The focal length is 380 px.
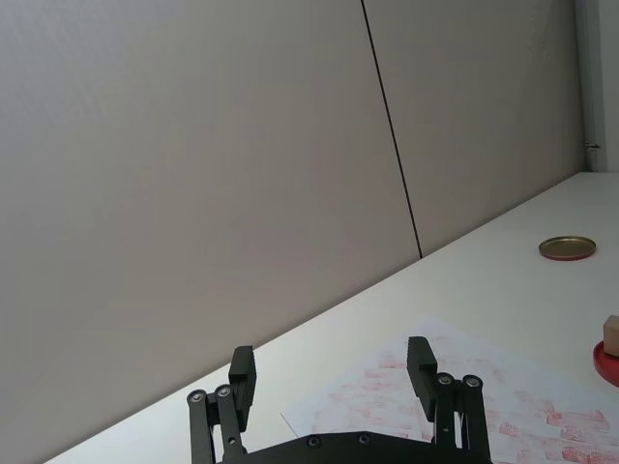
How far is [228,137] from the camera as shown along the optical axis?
471 millimetres

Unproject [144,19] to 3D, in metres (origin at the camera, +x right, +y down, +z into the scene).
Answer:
(-0.178, -0.232, 0.408)

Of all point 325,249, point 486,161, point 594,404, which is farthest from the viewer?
point 486,161

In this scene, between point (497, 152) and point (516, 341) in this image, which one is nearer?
point (516, 341)

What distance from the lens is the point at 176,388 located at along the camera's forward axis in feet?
1.593

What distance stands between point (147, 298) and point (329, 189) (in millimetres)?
282

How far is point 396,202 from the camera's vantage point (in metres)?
0.619

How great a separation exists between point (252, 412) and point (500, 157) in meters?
0.627

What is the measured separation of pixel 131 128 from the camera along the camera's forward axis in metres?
0.419

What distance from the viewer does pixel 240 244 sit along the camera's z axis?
1.648ft

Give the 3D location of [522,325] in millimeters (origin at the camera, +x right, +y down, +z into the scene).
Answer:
(206, 88, 363)

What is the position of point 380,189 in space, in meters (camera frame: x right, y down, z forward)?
(0.113, -0.069, 0.599)

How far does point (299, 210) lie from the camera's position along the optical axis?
0.535 m

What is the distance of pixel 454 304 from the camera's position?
16.33 inches

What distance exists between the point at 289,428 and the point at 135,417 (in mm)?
175

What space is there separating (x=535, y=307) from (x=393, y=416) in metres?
0.192

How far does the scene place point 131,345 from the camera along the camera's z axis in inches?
17.94

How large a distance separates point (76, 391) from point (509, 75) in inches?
32.39

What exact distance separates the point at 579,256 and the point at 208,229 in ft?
1.455

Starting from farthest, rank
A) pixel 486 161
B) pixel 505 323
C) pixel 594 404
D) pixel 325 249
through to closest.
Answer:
1. pixel 486 161
2. pixel 325 249
3. pixel 505 323
4. pixel 594 404

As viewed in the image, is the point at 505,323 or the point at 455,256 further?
the point at 455,256

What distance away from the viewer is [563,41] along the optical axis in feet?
2.407

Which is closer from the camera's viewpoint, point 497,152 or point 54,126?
point 54,126
